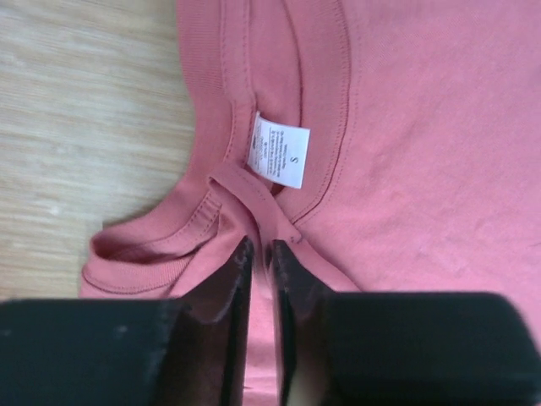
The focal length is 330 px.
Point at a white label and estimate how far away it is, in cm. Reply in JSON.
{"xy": [279, 148], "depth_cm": 13.5}
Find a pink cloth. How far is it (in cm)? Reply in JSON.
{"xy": [416, 95], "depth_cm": 14.9}
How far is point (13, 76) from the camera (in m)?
0.134
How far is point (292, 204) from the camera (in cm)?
16.6
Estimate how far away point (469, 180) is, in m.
0.173
